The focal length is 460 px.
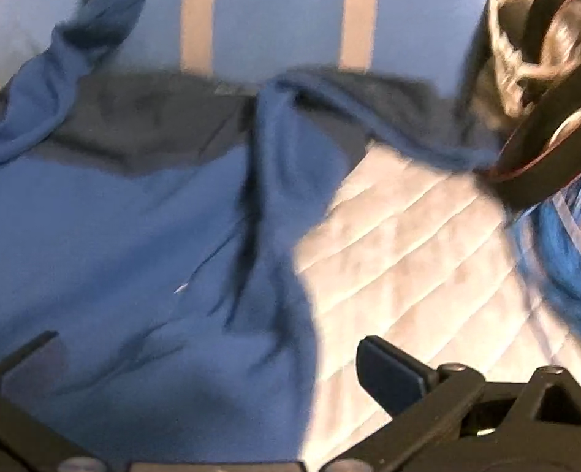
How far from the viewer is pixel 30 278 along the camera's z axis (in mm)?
340

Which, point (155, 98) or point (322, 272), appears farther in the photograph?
point (155, 98)

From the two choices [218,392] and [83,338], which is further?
[83,338]

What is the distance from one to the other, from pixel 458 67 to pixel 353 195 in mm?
277

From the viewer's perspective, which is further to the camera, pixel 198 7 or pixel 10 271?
pixel 198 7

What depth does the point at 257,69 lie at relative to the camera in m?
0.589

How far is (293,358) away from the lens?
27.8 cm

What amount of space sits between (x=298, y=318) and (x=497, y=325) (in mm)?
210

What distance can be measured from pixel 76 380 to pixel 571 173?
531 millimetres

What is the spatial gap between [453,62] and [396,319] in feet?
1.287

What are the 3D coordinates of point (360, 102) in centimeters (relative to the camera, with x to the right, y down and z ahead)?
(8.5, -15.5, 51.8)

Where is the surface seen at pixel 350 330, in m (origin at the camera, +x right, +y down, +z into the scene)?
(0.050, 0.077, 0.369)

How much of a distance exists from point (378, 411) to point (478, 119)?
0.397 m

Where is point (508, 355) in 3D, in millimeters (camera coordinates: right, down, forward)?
(202, 106, 372)

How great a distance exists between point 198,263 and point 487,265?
28.8cm

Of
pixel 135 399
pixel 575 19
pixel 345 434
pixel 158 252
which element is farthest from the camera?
pixel 575 19

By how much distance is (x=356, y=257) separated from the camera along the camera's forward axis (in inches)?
16.71

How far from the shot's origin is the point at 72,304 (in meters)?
0.329

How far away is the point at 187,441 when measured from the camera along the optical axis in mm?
217

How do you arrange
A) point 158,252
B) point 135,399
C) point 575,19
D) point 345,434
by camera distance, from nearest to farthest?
point 135,399
point 345,434
point 158,252
point 575,19

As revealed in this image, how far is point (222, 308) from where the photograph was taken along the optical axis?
0.347 metres

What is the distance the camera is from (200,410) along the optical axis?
231 mm

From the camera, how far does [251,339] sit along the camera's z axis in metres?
0.292
